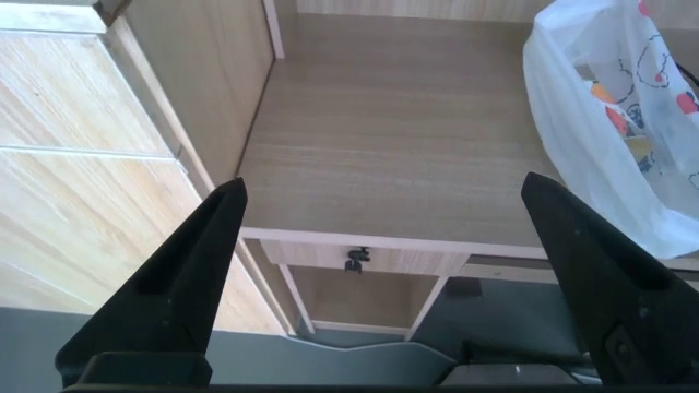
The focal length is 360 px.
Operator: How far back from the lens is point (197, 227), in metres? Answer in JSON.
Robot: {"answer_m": 0.100}
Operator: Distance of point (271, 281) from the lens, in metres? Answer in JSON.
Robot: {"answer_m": 0.694}
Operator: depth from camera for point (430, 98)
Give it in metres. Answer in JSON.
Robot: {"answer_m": 0.553}
